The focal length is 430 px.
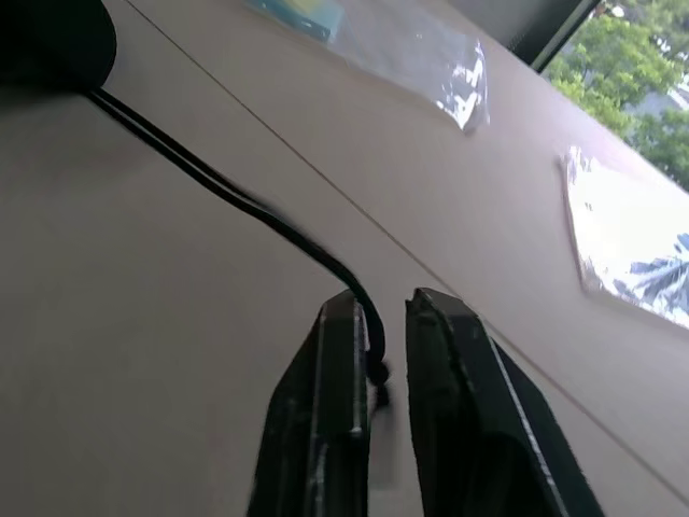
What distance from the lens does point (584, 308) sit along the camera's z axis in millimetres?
314

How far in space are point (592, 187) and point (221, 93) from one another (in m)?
0.359

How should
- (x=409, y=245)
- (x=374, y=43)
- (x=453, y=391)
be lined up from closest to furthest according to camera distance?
(x=453, y=391)
(x=409, y=245)
(x=374, y=43)

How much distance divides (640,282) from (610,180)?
13.5 cm

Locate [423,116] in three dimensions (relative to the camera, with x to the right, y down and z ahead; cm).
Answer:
(7.4, -12.3, 36.9)

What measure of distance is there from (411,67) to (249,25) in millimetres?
151

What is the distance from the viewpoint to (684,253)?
408 mm

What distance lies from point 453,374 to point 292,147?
0.234 metres

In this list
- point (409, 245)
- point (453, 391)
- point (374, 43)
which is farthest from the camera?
point (374, 43)

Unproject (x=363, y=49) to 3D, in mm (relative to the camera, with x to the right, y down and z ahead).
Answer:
(21, -185, 374)

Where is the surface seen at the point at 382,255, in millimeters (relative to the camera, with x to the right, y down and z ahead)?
(26, -1, 254)

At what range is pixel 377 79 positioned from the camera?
364mm

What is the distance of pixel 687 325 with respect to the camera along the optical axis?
0.347 metres

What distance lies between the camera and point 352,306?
0.268 ft

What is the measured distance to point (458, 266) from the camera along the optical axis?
0.282m

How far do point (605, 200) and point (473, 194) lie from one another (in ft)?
0.556

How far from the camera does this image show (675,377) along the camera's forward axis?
1.025ft

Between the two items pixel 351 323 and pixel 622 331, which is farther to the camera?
pixel 622 331

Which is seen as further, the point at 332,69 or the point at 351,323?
the point at 332,69

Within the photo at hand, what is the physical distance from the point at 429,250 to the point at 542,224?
0.136 m

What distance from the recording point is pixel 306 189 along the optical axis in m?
0.261

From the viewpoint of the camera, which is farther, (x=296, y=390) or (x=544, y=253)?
(x=544, y=253)

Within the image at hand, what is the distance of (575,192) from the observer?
399 mm
